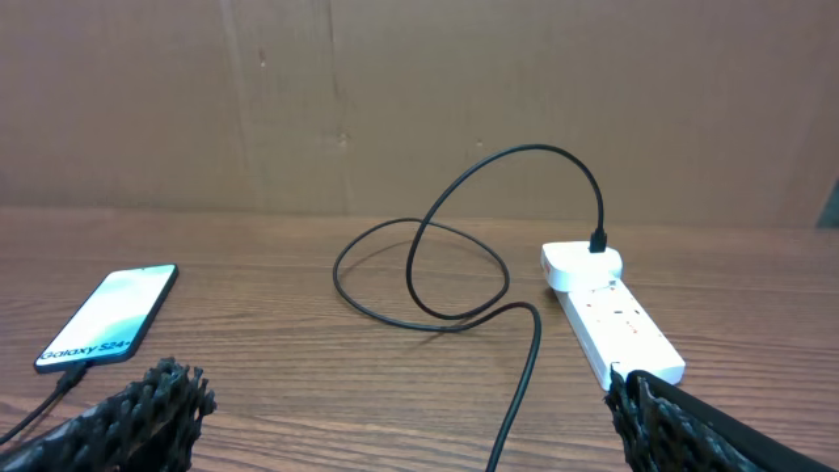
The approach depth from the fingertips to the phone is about 23.6 cm.
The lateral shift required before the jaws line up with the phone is 28.9 cm to the left.
